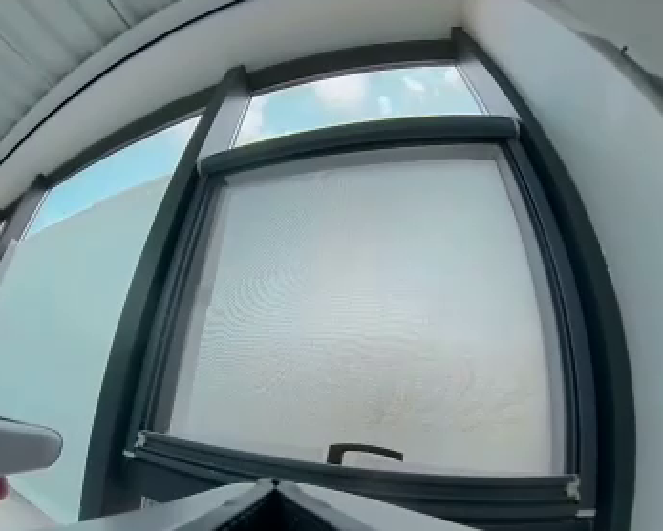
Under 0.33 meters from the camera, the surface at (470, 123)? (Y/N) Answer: N.
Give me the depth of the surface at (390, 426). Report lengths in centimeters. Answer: About 44.6 centimeters from the camera.
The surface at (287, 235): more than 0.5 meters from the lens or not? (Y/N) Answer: Y.
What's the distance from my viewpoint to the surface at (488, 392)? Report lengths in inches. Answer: About 18.0 inches from the camera.
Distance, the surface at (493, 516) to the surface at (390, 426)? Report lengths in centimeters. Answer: Roughly 21.7 centimeters.
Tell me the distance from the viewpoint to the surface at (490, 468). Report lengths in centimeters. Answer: Close to 38.5 centimeters.
